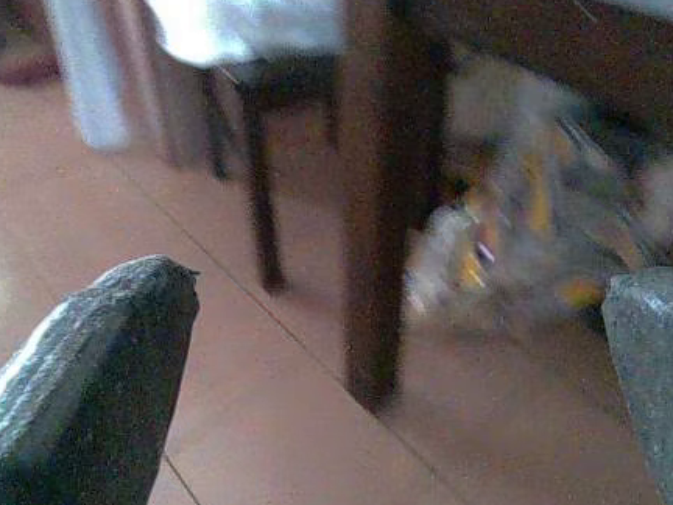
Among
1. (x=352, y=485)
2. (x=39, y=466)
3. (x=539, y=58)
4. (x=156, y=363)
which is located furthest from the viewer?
(x=352, y=485)

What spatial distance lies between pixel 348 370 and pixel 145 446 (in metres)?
0.868

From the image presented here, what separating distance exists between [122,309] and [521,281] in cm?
89.9

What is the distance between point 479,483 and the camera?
0.864 meters

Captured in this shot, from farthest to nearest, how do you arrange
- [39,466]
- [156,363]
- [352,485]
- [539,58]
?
[352,485]
[539,58]
[156,363]
[39,466]

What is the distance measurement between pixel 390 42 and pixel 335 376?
58.2 cm

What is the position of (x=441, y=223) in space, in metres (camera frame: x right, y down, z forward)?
(0.186, -0.050, 1.100)

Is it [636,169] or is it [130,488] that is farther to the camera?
[636,169]

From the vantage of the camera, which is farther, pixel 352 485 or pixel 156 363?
pixel 352 485

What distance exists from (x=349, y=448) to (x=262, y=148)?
0.459 metres

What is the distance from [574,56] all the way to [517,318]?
63.1cm

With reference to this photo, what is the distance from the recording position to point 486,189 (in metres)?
1.064

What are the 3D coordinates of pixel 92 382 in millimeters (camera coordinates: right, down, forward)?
(-26, 14, 69)

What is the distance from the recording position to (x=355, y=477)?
873mm

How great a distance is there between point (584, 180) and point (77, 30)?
1053 millimetres

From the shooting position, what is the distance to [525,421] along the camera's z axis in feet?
3.052

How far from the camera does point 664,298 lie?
84mm

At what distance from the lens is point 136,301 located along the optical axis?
81 millimetres

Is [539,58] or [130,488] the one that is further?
[539,58]

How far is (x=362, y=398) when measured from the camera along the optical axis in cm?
94.1

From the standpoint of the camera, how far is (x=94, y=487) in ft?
0.228

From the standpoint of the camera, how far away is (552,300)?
91.4cm

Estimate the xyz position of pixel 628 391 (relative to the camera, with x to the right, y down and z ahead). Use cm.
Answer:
(4.4, 2.1, 9.4)
